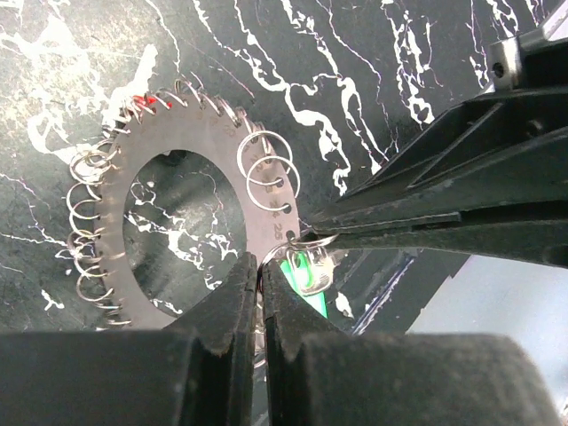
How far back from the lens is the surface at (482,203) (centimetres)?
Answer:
11.5 centimetres
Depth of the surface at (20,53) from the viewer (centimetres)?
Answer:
19.9 centimetres
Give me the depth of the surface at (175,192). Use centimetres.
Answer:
25.1 centimetres
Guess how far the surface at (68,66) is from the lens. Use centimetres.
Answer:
21.1 centimetres
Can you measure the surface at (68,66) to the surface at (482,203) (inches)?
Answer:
8.7 inches
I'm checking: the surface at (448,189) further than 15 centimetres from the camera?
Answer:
No
